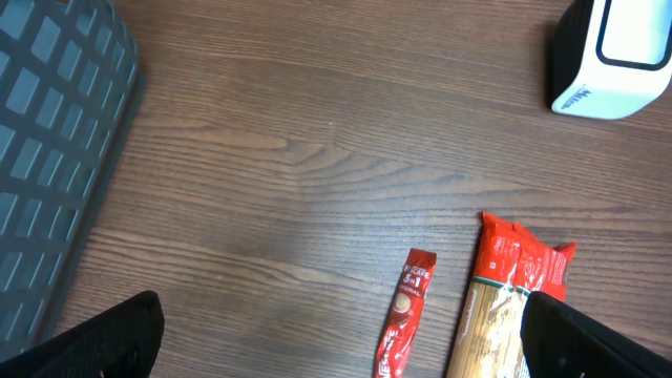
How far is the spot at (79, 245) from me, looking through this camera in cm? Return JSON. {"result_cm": 31.4}
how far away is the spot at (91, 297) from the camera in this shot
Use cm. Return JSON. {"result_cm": 31.2}
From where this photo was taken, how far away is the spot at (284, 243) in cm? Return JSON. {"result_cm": 33.2}
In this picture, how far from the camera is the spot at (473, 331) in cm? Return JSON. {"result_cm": 30.0}
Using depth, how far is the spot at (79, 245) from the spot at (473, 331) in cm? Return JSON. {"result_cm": 36.8}
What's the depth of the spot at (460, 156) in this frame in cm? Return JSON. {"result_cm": 36.0}
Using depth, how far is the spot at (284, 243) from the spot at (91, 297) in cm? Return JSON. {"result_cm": 18.3}
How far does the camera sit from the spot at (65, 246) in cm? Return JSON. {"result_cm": 27.5}
